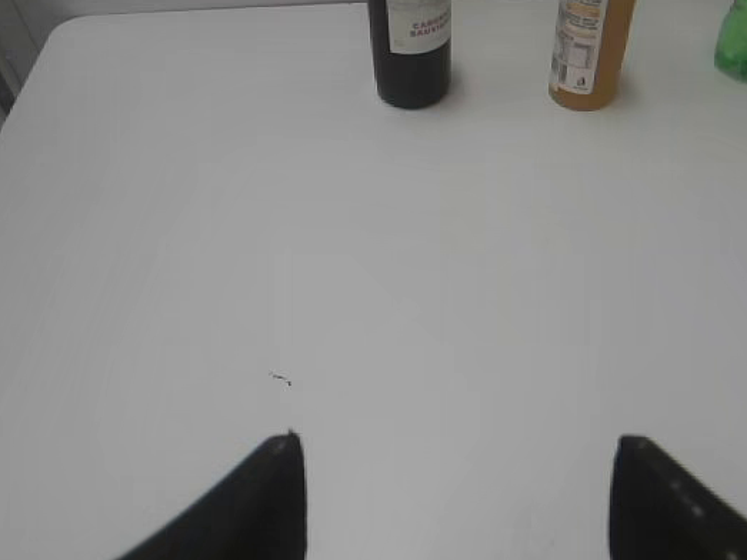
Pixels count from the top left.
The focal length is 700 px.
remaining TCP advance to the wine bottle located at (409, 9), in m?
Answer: 0.421 m.
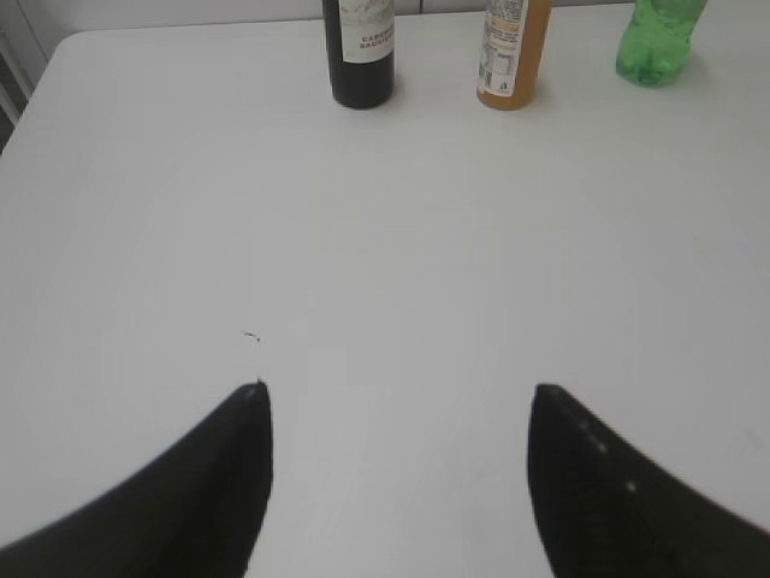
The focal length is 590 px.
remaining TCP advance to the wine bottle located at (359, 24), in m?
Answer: 0.421 m.
